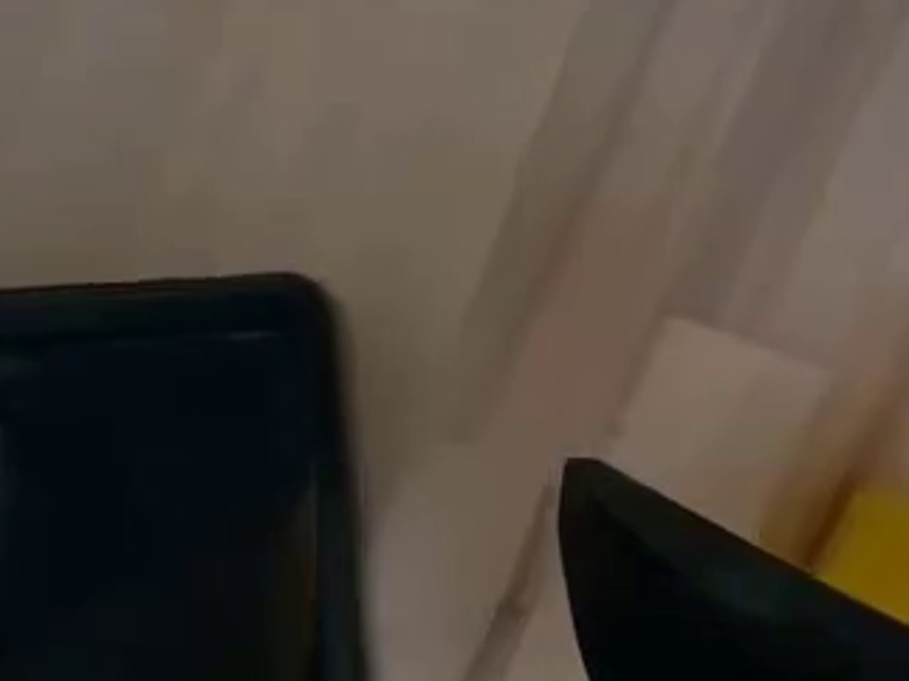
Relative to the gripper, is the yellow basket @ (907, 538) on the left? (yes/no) no
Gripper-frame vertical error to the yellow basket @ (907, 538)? down 4.4 cm
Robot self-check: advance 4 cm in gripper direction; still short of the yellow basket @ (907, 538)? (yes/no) yes
